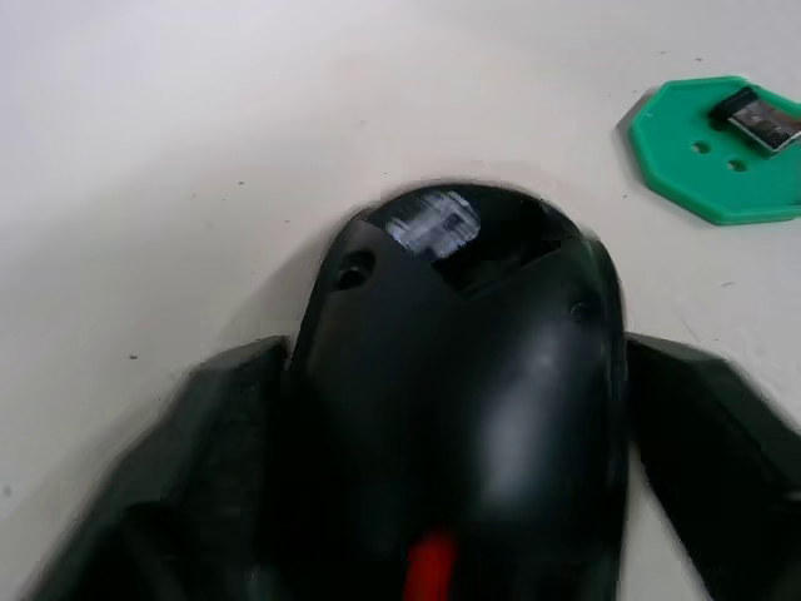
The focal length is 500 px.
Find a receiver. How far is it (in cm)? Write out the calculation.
Position in the image: (756, 115)
Edge pixels: (723, 99), (790, 143)
Apparent span = √((790 − 723)² + (143 − 99)²) = 80 px
Real span ≈ 2.0 cm
Distance = focal length × real span ÷ apparent span = 500 × 2.0 ÷ 80 = 12.5 cm
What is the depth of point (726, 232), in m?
0.123
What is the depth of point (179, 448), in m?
0.061
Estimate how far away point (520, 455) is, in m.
0.075
